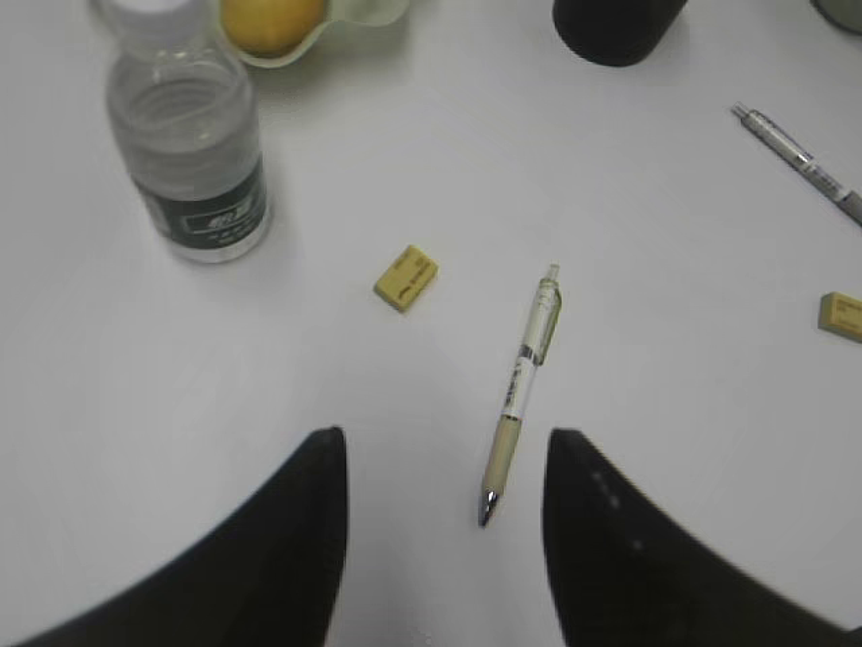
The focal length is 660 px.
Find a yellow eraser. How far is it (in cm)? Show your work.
Position in the image: (411, 272)
Edge pixels: (387, 301), (424, 256)
Size in pixels = √((424 - 387)² + (301 - 256)²) = 58 px
Actual size ≈ 3.3 cm
Distance = focal length × actual size / size in pixels = 660 × 3.3 / 58 = 37.6 cm
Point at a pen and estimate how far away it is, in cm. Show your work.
Position in the image: (548, 302)
Edge pixels: (482, 526), (558, 266)
Size in pixels = √((558 - 482)² + (526 - 266)²) = 271 px
Actual size ≈ 15.0 cm
Distance = focal length × actual size / size in pixels = 660 × 15.0 / 271 = 36.5 cm
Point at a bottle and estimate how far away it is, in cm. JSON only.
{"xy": [181, 95], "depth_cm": 25.4}
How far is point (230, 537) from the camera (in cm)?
8.2
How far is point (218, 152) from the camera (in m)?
0.274
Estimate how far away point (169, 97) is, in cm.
25.3
